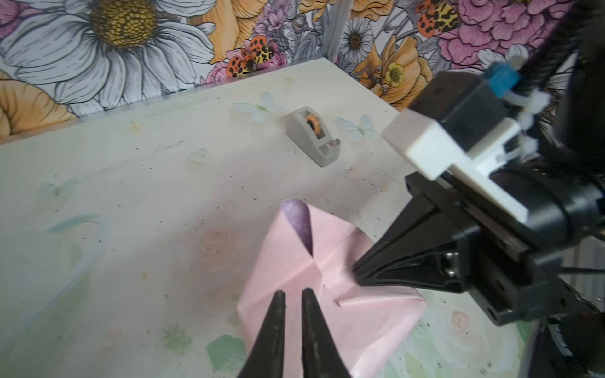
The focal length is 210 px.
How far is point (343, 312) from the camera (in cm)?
16.2
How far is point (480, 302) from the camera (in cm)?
15.1
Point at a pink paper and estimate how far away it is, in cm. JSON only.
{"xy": [372, 317], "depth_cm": 16.1}
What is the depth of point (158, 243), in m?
0.292
